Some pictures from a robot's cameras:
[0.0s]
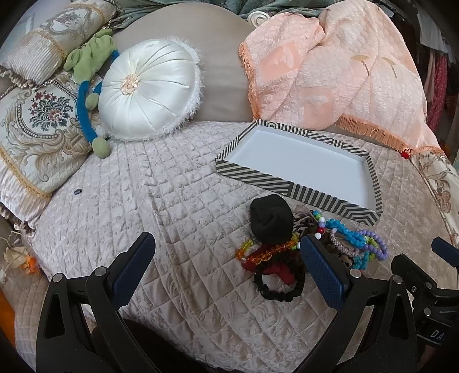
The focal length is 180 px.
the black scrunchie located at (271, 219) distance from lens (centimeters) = 19.5
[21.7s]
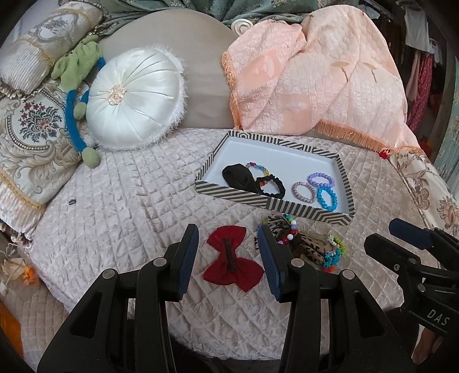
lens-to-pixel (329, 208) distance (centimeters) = 32.4
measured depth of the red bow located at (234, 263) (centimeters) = 24.1
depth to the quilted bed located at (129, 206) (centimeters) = 33.4
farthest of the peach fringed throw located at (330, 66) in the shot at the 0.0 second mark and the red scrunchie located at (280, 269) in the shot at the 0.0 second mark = peach fringed throw
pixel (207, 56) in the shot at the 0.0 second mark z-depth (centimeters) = 47.0
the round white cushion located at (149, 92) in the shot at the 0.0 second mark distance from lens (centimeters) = 42.1
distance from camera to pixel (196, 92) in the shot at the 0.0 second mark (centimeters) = 46.2
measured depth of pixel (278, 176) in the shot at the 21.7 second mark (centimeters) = 40.4
